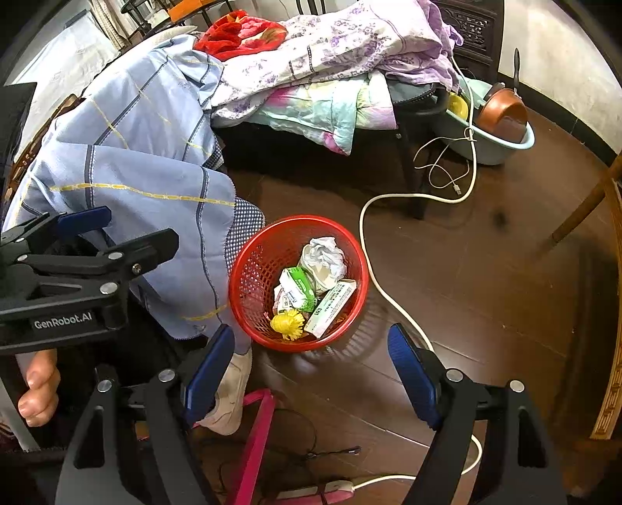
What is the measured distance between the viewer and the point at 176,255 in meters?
0.243

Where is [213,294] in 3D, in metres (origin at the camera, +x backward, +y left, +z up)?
(-0.301, 0.133, -0.039)

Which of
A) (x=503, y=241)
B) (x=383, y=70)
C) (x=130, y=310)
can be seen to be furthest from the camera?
(x=503, y=241)

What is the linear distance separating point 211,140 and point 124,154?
0.309m

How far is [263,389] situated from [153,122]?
0.542m

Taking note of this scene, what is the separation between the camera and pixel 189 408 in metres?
0.060

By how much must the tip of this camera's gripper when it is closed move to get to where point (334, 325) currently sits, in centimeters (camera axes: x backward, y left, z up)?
(-25.0, -3.4, -6.2)

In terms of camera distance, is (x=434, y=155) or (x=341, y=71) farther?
(x=434, y=155)

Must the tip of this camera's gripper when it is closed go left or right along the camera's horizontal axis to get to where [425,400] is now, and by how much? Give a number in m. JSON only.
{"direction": "right", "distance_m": 0.038}

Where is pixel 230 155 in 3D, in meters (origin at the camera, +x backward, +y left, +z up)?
(-0.708, 0.273, 0.367)

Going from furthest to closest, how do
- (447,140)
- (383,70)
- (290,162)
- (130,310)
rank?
(290,162) > (447,140) > (383,70) > (130,310)

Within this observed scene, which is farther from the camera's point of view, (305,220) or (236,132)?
(236,132)

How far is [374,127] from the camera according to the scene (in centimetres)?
32.0

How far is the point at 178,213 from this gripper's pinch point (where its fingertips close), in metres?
0.229

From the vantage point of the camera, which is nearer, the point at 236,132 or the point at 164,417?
the point at 164,417

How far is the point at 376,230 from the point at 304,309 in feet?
0.886

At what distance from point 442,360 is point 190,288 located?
0.463 m

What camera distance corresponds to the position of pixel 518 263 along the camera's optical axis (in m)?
0.428

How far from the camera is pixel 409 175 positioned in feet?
1.397

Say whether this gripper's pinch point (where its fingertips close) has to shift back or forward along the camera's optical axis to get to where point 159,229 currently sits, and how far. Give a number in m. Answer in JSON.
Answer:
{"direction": "forward", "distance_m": 0.089}

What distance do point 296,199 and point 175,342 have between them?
1.513 ft

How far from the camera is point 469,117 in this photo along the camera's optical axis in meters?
0.429

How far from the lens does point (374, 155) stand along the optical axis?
2.062ft

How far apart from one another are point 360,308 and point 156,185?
0.296 m

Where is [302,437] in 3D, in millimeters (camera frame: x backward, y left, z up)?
(-403, 21, -359)

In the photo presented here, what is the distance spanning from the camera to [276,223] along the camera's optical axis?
14.96 inches

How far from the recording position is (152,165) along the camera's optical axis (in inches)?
8.31
